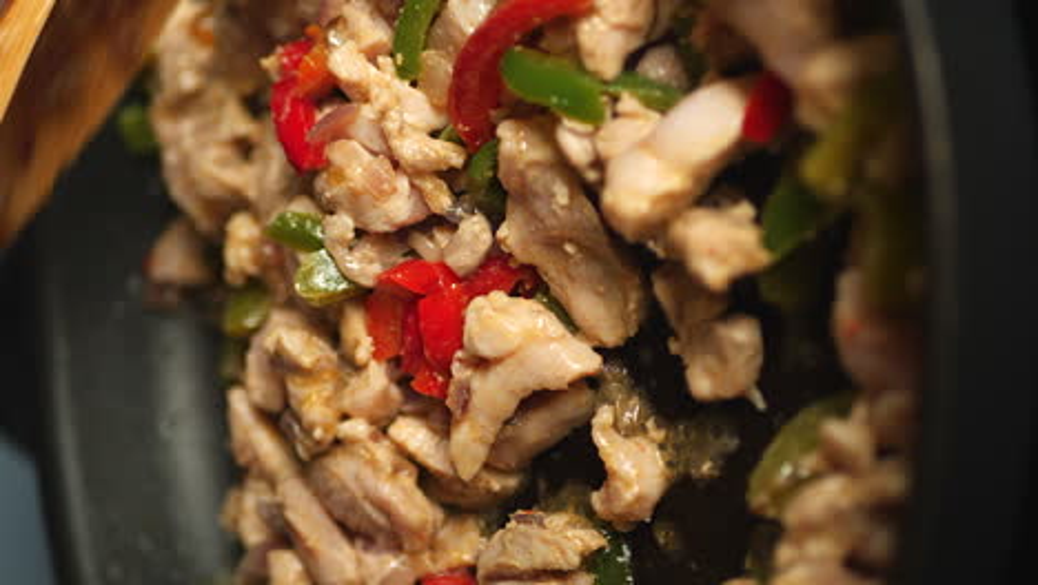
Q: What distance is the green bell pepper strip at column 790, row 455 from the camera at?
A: The green bell pepper strip at column 790, row 455 sits about 40.5 cm away.
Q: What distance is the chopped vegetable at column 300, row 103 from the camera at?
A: The chopped vegetable at column 300, row 103 sits about 48.8 cm away.
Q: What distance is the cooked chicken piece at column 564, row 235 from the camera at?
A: The cooked chicken piece at column 564, row 235 sits about 43.9 cm away.
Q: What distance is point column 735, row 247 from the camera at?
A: Point column 735, row 247 sits about 39.4 cm away.
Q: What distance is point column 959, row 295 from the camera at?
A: Point column 959, row 295 sits about 34.3 cm away.
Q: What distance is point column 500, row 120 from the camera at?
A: Point column 500, row 120 sits about 44.9 cm away.
